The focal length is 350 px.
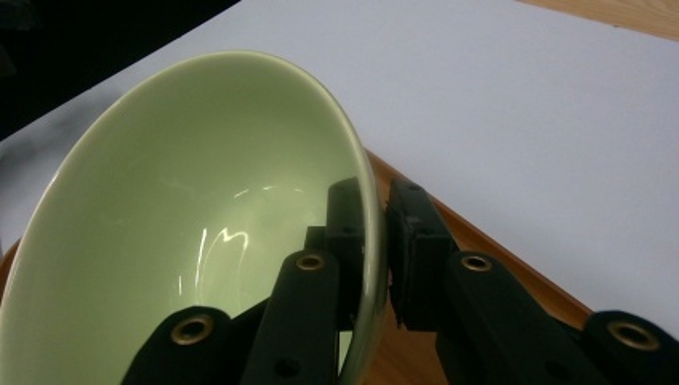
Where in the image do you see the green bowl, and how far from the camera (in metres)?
[183, 223], 0.178 metres

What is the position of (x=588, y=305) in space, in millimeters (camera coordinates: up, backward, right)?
(-58, -177, 128)

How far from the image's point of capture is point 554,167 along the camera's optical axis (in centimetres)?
22.6

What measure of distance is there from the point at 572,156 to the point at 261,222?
0.666 feet

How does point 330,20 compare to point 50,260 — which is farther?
point 330,20

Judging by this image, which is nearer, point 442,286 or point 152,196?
point 442,286

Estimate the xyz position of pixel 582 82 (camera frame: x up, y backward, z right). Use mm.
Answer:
(83, -261, 184)

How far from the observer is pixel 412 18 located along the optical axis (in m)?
0.36

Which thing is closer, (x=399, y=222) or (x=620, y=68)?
(x=399, y=222)

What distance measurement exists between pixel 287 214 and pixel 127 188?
0.08 metres

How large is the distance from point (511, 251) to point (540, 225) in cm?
2.5

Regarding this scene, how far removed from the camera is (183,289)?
173 mm

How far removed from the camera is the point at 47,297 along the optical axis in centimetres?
13.5

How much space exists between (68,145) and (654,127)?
20.09 inches

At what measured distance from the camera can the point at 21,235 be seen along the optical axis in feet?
0.98

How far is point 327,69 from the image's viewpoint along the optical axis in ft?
1.12

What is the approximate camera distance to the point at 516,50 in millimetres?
297

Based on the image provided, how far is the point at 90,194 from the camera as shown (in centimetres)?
15.7
